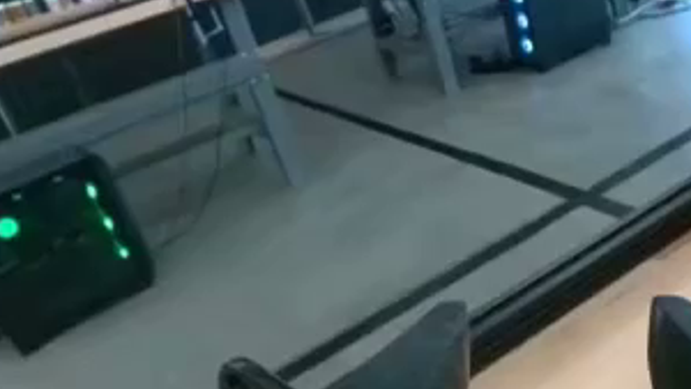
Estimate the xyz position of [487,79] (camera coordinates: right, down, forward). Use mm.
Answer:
(589, -476, 3041)

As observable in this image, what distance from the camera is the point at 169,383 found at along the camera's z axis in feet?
5.963

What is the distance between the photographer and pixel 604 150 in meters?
2.098

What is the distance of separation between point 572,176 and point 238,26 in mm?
1144

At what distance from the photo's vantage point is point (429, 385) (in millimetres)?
76

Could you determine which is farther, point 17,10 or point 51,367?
point 17,10

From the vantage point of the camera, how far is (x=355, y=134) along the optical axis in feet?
9.709

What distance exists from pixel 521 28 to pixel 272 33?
151.5 centimetres

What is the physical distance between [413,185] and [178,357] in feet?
2.862

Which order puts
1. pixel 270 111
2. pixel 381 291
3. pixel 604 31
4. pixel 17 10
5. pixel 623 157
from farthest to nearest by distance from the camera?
pixel 604 31
pixel 270 111
pixel 17 10
pixel 623 157
pixel 381 291

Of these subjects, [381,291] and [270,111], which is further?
[270,111]

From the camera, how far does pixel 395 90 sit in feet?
10.736

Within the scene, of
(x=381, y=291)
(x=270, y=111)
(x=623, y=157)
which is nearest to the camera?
(x=381, y=291)

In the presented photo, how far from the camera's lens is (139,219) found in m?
2.817

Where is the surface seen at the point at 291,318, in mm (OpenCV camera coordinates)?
(-124, 306, 1888)

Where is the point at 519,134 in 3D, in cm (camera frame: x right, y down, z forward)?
(57.4, -19.8, 240.6)

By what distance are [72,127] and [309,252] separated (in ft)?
2.793

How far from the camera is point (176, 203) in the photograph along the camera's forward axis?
2.857 metres

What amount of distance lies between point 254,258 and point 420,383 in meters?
2.210

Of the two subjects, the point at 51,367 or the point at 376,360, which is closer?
the point at 376,360

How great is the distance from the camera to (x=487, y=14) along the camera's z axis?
123.58 inches

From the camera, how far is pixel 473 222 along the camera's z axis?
2.013 meters

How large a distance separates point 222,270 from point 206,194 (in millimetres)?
674
